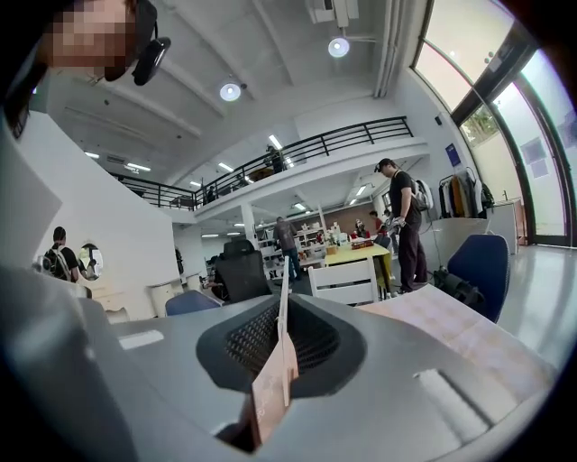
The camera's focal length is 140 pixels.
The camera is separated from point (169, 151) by four hundred forty-three centimetres.
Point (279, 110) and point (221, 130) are two hundred thirty-three centimetres apart.
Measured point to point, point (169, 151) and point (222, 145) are two hundred seventy-six centimetres apart.
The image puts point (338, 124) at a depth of three hundred thirty-four centimetres.
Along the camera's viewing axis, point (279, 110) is three hundred seventy centimetres out.
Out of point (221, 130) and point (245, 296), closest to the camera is point (245, 296).
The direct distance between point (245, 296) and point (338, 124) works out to four hundred seventy-four centimetres.
